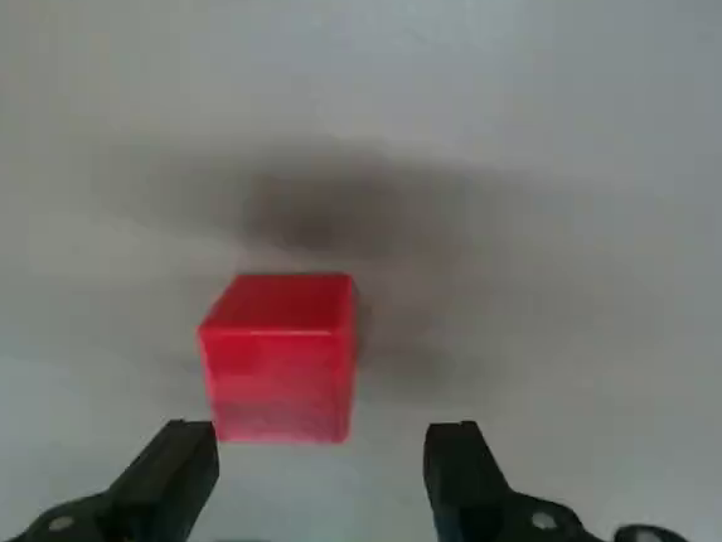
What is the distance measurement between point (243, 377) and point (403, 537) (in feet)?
0.52

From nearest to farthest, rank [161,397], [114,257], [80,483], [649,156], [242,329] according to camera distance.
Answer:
[242,329]
[649,156]
[114,257]
[161,397]
[80,483]

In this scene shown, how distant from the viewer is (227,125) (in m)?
0.18

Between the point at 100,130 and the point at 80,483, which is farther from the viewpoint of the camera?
the point at 80,483

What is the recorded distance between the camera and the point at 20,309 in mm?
217

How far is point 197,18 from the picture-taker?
0.557 feet

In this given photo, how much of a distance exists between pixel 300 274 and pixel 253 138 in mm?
57

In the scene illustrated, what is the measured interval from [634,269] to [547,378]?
6.0cm

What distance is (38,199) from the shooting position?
0.20 metres

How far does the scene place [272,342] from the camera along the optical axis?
0.16 m

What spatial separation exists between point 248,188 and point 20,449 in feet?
0.63

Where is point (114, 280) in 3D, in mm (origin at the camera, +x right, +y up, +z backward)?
(-107, -4, -210)

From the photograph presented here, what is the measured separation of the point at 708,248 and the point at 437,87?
0.12 m

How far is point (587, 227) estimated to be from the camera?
0.19 meters

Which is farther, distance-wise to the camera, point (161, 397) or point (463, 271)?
point (161, 397)

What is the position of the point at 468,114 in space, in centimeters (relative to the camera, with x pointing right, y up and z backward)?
(3.9, 5.7, -17.8)

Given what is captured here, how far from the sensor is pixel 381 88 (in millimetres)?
176

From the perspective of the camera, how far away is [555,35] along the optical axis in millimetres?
167

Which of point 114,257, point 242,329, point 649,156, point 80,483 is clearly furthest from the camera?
point 80,483

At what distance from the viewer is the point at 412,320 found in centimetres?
21.0

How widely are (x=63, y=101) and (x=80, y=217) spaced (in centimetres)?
4.5

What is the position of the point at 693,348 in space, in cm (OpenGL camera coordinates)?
(14.3, -3.3, -20.9)
